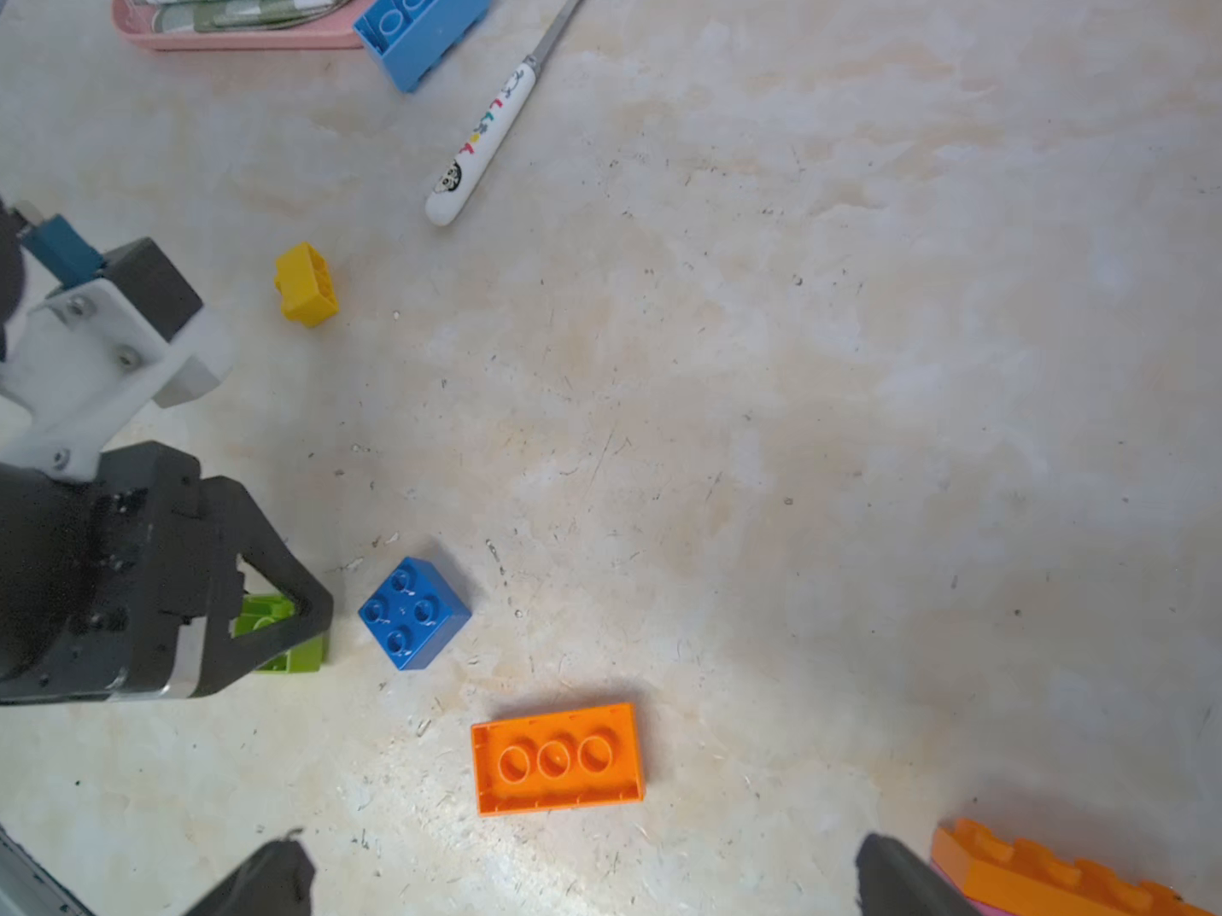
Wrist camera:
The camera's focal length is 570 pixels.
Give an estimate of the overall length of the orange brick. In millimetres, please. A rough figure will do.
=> Maybe 64 mm.
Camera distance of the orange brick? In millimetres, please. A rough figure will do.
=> Depth: 216 mm.
